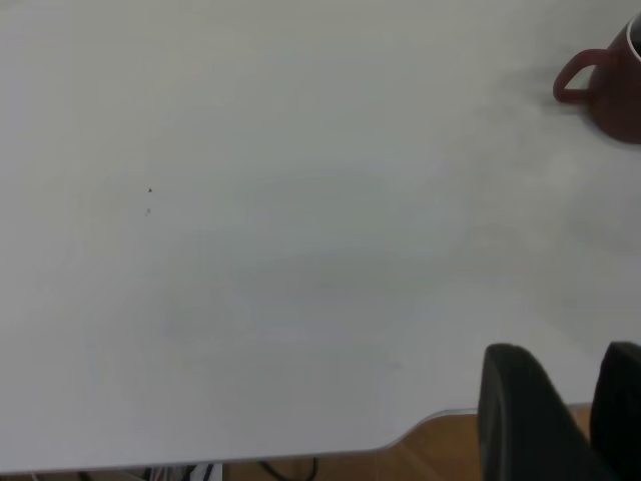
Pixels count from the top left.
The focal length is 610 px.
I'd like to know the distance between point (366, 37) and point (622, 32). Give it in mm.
~242 millimeters
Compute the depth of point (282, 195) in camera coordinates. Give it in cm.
~55.6 centimeters
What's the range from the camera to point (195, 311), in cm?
~50.9 centimeters
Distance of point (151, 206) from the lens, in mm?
~557 millimeters
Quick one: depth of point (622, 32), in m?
~0.519 meters
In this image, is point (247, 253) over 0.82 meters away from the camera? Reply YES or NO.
NO
